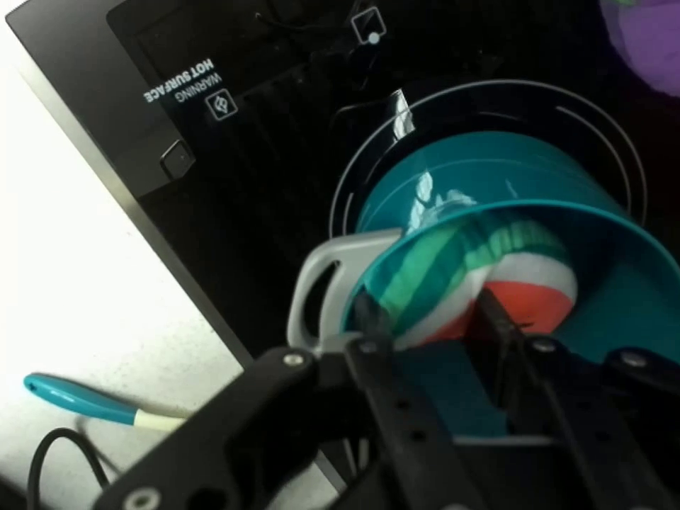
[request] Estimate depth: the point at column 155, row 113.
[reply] 0.22 m
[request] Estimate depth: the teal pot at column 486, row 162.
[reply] 0.17 m
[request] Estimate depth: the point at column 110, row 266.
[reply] 0.27 m
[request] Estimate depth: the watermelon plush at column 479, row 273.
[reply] 0.15 m
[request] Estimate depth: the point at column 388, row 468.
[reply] 0.08 m
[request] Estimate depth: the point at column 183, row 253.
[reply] 0.26 m
